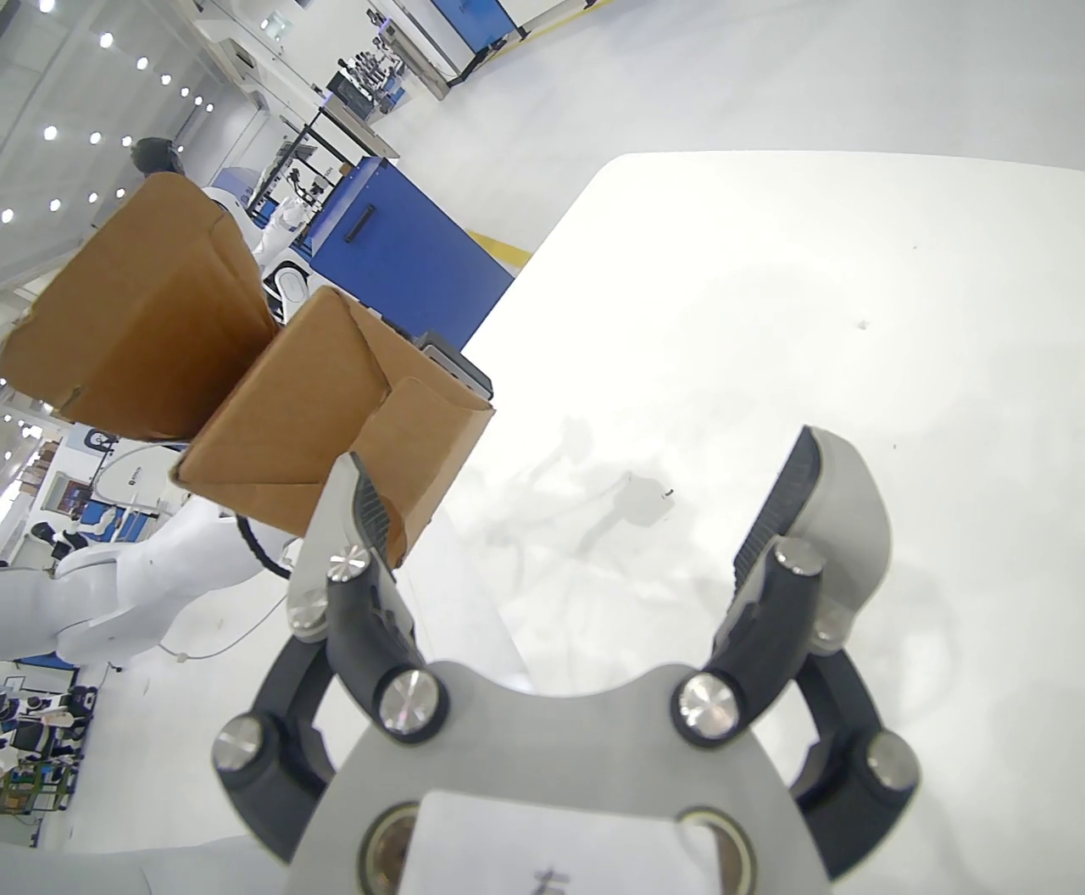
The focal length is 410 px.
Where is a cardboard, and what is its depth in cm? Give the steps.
Location: (341, 380)
Endpoints: (279, 527), (405, 340)
Apparent size = √((405 − 279)² + (527 − 340)²) = 225 px
Physical size ≈ 8.3 cm
Distance from the camera = focal length × physical size ÷ apparent size = 410 × 8.3 ÷ 225 = 15.1 cm
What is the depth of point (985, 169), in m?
0.32
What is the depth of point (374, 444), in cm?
15.8
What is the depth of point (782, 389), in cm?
34.6
